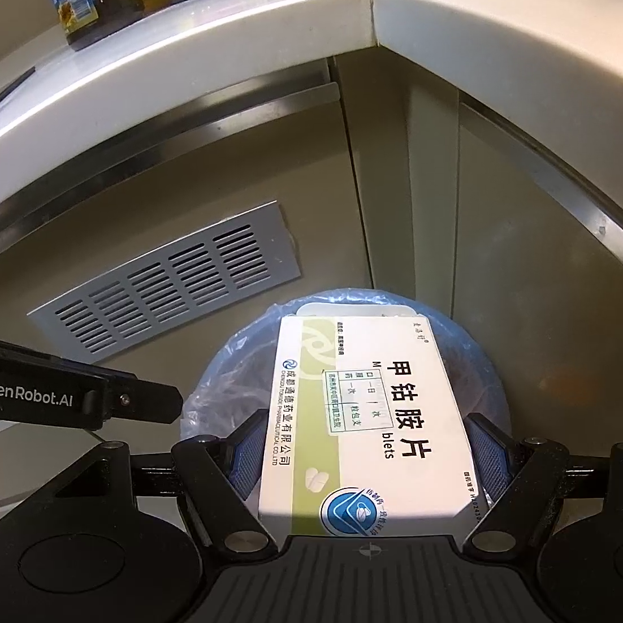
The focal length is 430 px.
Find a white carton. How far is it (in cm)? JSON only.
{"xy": [368, 451], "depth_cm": 12.2}
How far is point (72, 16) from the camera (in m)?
0.308
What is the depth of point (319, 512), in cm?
10.5
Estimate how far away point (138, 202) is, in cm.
24.6
